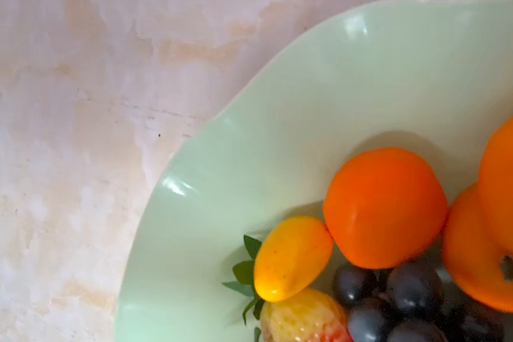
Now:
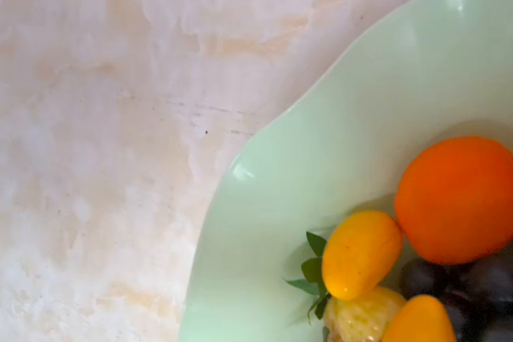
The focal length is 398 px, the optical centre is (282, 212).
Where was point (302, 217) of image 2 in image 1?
[239, 221]
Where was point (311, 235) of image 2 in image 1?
[248, 238]
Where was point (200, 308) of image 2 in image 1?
[140, 309]
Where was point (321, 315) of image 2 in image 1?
[259, 316]
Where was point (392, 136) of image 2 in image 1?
[319, 146]
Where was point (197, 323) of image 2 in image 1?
[132, 323]
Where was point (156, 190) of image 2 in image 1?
[110, 191]
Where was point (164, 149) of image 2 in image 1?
[119, 150]
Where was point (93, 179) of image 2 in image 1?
[49, 179]
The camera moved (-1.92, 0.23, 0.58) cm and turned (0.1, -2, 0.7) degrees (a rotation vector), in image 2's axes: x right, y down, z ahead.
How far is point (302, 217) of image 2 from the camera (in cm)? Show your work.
Same point in image 1: (239, 221)
Lens distortion: small
With the camera's turn undone = (239, 221) rotated by (-0.1, 2, -0.7) degrees = (253, 222)
Parallax in x = 253 - 302 = -49 px
Pixels from centre = 253 - 282 = -29 px
Depth = (focal length * move right - pixels from centre * move ahead) / parallax = (398 * (-1.92) - (-29) * 0.58) / (-49) = (-764.16 - (-16.82)) / (-49) = -747.34 / (-49) = 15.3 cm
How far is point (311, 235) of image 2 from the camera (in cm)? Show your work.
Same point in image 1: (248, 238)
Lens distortion: small
With the camera's turn undone = (248, 238) rotated by (-0.1, 2, -0.7) degrees = (262, 239)
Parallax in x = 262 - 311 = -49 px
Pixels from centre = 262 - 282 = -20 px
Depth = (focal length * move right - pixels from centre * move ahead) / parallax = (398 * (-1.92) - (-20) * 0.58) / (-49) = (-764.16 - (-11.6)) / (-49) = -752.56 / (-49) = 15.4 cm
